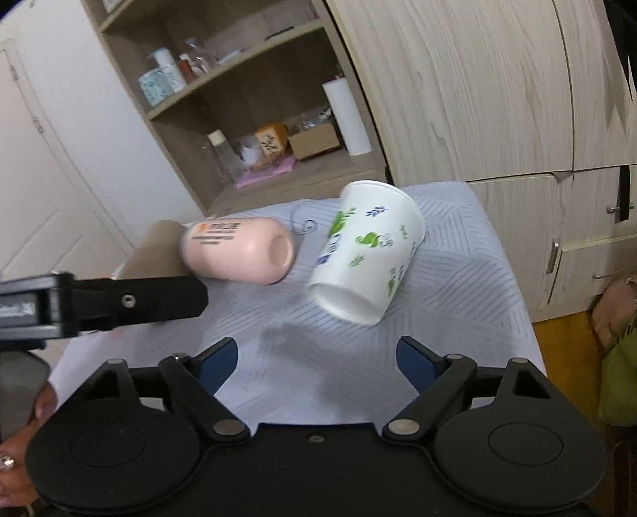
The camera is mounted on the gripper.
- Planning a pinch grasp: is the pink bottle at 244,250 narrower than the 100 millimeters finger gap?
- yes
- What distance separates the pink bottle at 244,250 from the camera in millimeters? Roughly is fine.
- around 245 millimeters
